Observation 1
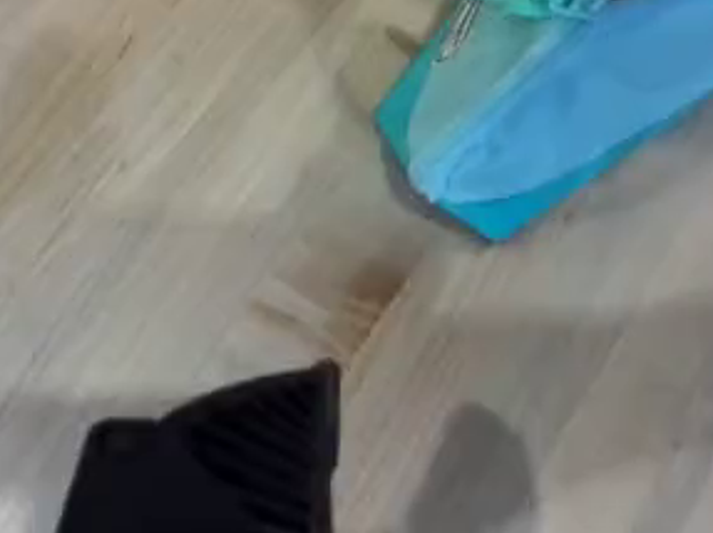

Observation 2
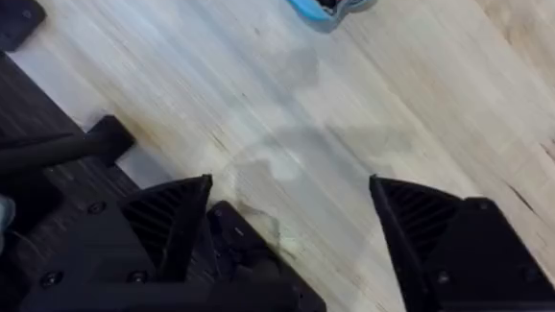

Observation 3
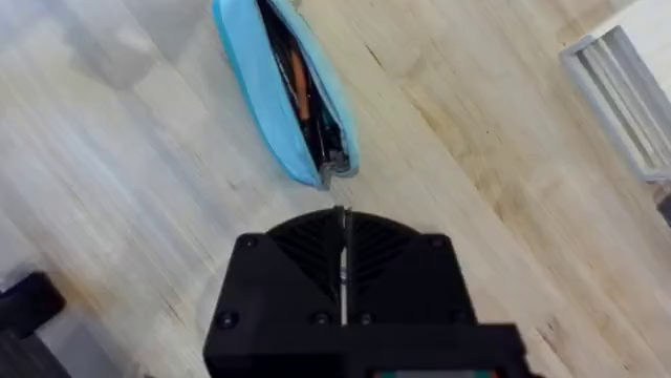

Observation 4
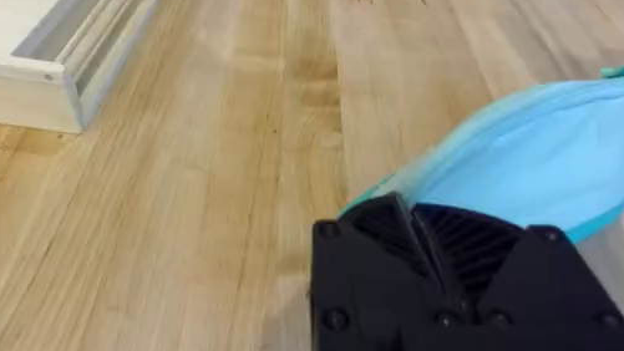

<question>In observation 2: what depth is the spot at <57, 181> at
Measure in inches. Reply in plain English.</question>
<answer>49.5 inches.</answer>
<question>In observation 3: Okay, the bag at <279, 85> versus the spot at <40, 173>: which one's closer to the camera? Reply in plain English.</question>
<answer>That would be the bag at <279, 85>.</answer>
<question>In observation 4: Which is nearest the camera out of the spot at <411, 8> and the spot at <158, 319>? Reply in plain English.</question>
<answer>The spot at <158, 319>, by the look of it.</answer>
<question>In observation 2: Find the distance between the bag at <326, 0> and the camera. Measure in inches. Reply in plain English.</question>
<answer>Estimated at 14.6 inches.</answer>
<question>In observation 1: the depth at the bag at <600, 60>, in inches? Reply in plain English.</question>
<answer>Roughly 12.7 inches from the viewpoint.</answer>
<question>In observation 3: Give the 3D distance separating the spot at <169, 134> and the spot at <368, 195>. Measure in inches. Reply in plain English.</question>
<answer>Around 8.6 inches, point to point.</answer>
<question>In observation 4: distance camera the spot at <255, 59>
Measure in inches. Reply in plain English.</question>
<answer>Looks like 15.2 inches.</answer>
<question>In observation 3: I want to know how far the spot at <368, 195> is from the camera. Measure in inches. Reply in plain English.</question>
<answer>16.4 inches.</answer>
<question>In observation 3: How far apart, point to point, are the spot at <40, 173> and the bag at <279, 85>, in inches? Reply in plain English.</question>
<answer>Best guess: 10.4 inches.</answer>
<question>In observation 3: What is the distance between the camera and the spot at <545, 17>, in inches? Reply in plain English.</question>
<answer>I'd say 17.8 inches.</answer>
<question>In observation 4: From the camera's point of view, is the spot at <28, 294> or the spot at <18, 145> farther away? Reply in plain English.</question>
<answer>That would be the spot at <18, 145>.</answer>
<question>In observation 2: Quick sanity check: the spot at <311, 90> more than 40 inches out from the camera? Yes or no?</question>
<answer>no</answer>
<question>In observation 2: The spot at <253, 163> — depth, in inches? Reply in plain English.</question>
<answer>The depth is 17.2 inches.</answer>
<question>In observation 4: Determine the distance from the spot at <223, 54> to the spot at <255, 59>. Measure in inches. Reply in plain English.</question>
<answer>~1.1 inches</answer>
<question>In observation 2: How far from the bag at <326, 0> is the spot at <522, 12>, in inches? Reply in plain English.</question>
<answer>Close to 9.3 inches.</answer>
